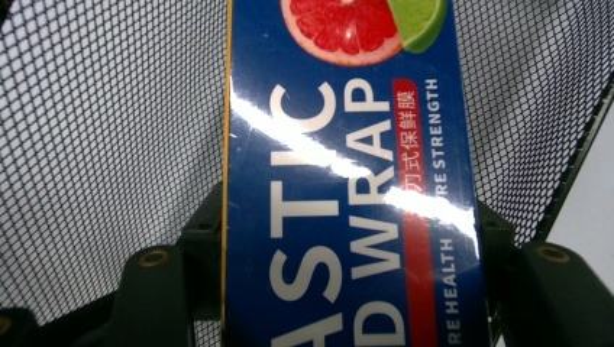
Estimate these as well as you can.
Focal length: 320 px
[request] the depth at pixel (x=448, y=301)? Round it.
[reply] Close to 0.06 metres.
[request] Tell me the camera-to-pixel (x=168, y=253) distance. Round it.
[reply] Somewhere near 0.07 metres.
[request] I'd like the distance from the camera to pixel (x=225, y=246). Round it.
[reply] Pixel (x=225, y=246) sits about 0.07 metres away.
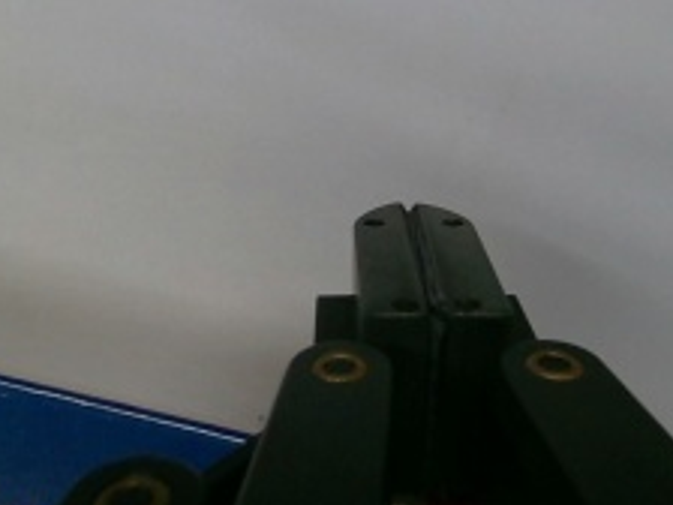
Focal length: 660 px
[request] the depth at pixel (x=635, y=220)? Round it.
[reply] Close to 0.16 metres.
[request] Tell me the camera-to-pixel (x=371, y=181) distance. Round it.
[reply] Somewhere near 0.16 metres.
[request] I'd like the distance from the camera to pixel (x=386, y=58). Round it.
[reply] Pixel (x=386, y=58) sits about 0.17 metres away.
